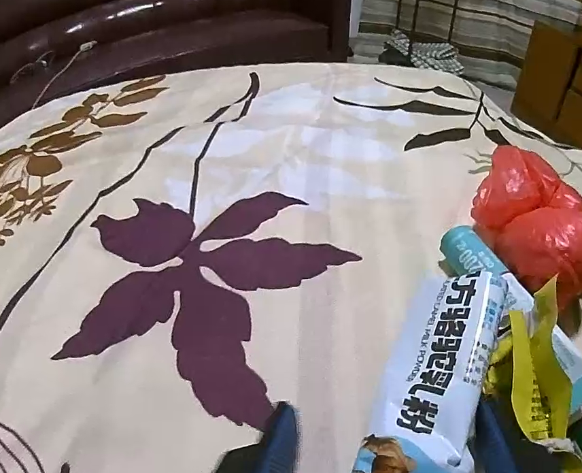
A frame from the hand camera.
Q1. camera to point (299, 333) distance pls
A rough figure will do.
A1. 15 cm.

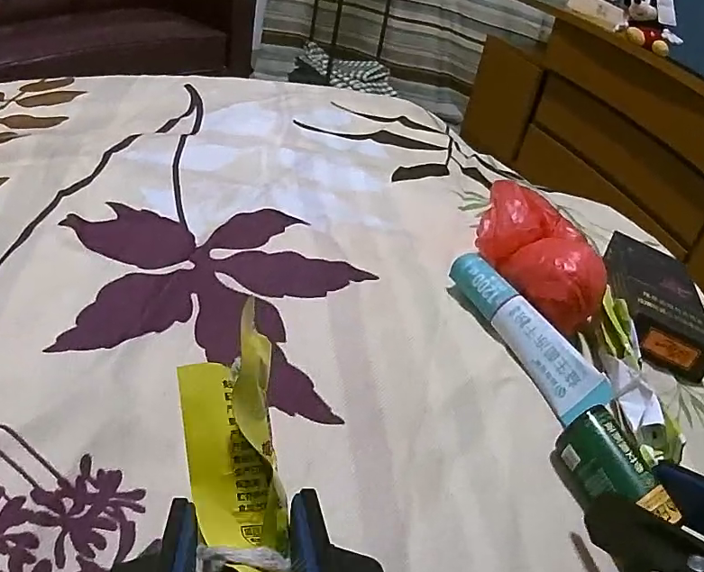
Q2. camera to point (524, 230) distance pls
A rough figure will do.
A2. 24 cm.

